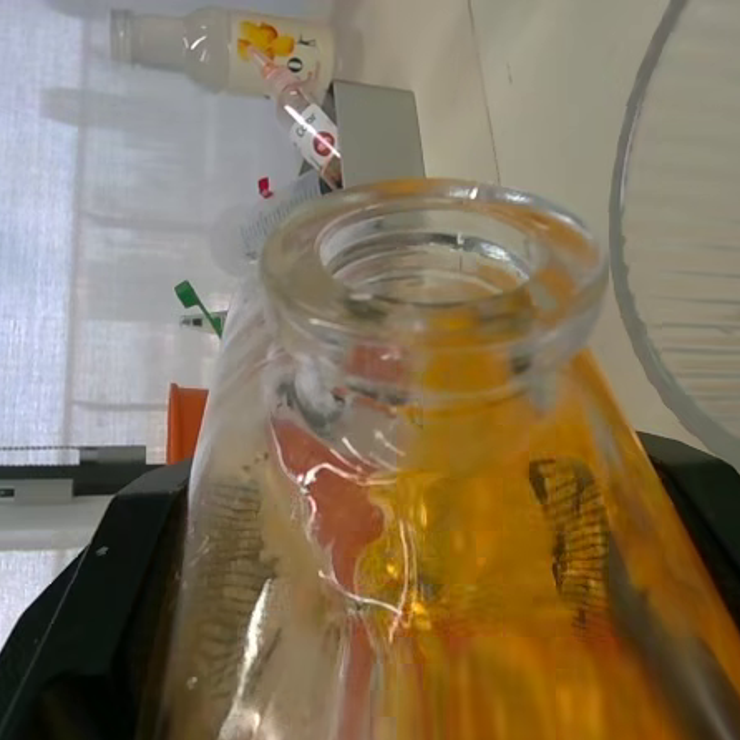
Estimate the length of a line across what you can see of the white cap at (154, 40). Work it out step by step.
Physical span ~ 5.7 cm
Opposite edges: (111, 35), (185, 44)
Apparent span = sqrt((185 - 111)**2 + (44 - 35)**2) = 75 px
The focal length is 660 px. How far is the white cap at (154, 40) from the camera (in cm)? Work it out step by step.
Distance from the camera = focal length * physical span / apparent span = 660 * 5.7 / 75 = 50.2 cm
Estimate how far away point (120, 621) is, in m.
0.061
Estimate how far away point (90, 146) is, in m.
0.706
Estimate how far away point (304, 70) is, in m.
0.510
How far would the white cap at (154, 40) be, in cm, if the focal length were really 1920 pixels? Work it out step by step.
Distance from the camera = focal length * physical span / apparent span = 1920 * 5.7 / 75 = 145.9 cm
